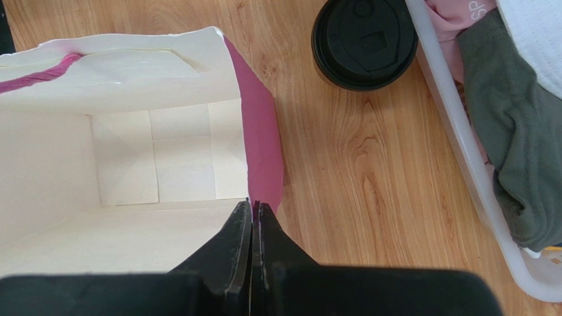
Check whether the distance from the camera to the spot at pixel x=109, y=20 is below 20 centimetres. No.
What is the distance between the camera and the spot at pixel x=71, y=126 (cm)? 34.3 centimetres.
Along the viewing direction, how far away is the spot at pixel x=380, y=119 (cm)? 40.8 centimetres.
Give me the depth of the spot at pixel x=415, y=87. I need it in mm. 408 millimetres.
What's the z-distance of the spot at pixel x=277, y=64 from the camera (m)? 0.396 metres.
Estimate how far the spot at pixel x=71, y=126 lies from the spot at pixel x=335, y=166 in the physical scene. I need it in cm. 28.5 centimetres.
